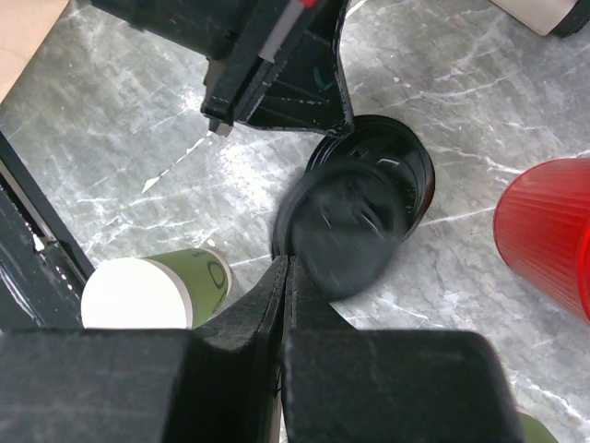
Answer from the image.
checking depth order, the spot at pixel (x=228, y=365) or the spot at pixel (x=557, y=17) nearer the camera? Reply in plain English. Out of the spot at pixel (x=228, y=365) and the spot at pixel (x=557, y=17), closest to the camera is the spot at pixel (x=228, y=365).
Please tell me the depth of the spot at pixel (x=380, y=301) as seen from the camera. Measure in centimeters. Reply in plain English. The distance from the camera to the spot at pixel (x=380, y=301) comes out to 33.2cm.
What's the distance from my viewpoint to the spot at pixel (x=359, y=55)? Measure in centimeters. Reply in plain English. The distance between the lens and the spot at pixel (x=359, y=55) is 30.9cm.
